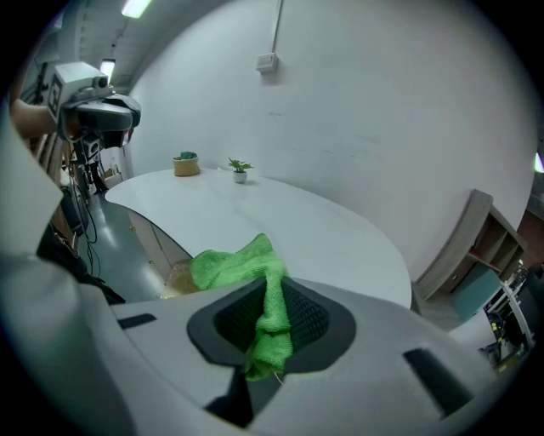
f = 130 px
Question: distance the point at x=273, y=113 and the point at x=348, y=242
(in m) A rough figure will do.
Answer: 0.62

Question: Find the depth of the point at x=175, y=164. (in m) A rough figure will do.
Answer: 0.52

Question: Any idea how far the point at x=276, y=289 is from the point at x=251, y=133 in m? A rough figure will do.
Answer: 0.70

